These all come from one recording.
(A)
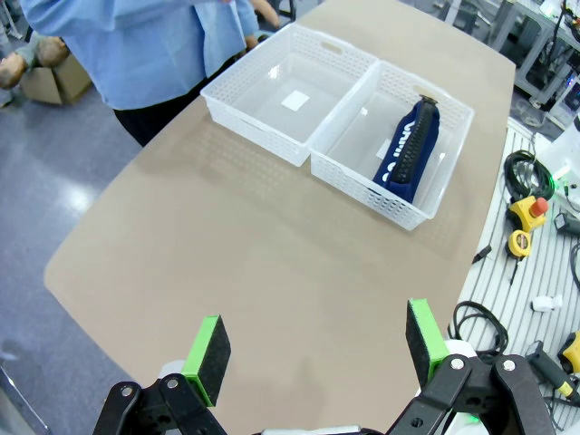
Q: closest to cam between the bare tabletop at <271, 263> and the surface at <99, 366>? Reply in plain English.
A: The bare tabletop at <271, 263> is nearer.
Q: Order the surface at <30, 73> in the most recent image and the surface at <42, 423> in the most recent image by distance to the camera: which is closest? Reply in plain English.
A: Going with the surface at <42, 423> in the most recent image.
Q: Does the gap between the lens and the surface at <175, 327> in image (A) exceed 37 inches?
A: nope
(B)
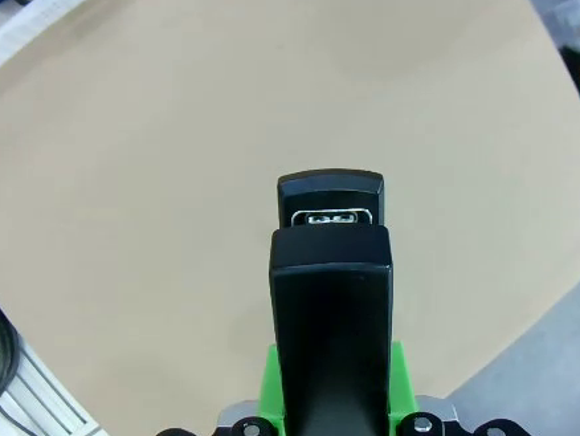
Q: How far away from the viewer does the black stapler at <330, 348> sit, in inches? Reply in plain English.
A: 4.1 inches or so.
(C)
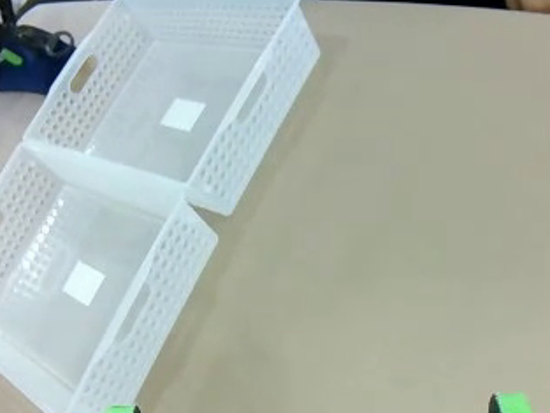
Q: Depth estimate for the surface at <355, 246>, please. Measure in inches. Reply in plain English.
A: Depth: 19.6 inches.
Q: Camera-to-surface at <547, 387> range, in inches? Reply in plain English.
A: The camera is 14.8 inches from the surface at <547, 387>.
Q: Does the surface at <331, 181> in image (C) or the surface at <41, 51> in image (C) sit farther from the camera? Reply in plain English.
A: The surface at <41, 51> in image (C) is the farther one.
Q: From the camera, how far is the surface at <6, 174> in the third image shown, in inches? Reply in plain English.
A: The camera is 26.7 inches from the surface at <6, 174> in the third image shown.
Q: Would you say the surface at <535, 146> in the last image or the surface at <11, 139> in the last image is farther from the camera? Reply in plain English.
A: The surface at <11, 139> in the last image, by depth.
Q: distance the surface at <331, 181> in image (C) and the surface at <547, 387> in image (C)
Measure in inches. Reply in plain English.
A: Around 9.8 inches.
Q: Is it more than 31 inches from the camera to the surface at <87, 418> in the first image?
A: yep
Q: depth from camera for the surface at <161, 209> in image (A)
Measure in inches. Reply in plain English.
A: 19.9 inches or so.
